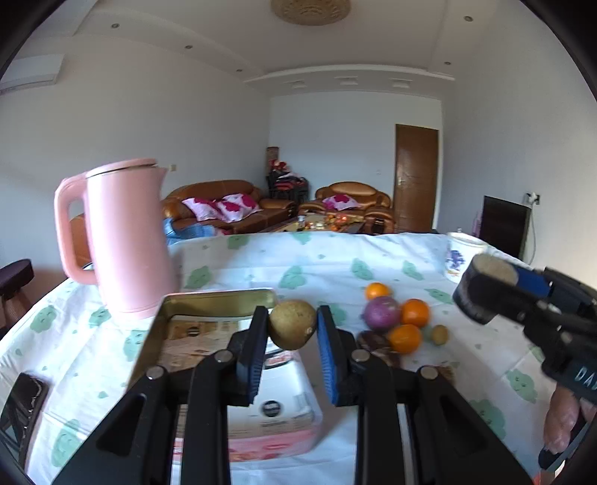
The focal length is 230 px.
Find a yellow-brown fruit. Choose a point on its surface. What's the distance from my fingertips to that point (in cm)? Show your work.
Where the fingertips would meet: pixel (291, 314), depth ≈ 13.1 cm
Yellow-brown fruit: pixel (292, 324), depth ≈ 10.5 cm
Forward = object depth - fingertip depth = 10.5 - 13.1 = -2.6 cm
Right of the fingertips ≈ 0.0 cm
Down from the fingertips ≈ -0.2 cm
Distance = √(forward² + right² + down²) = √((-2.6)² + 0.0² + (-0.2)²) = 2.6 cm
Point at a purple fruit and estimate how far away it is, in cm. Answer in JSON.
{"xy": [381, 312], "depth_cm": 25.5}
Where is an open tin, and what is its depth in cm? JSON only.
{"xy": [209, 300], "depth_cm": 28.2}
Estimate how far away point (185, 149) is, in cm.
259.3
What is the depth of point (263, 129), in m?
4.161
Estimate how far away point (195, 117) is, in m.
2.590
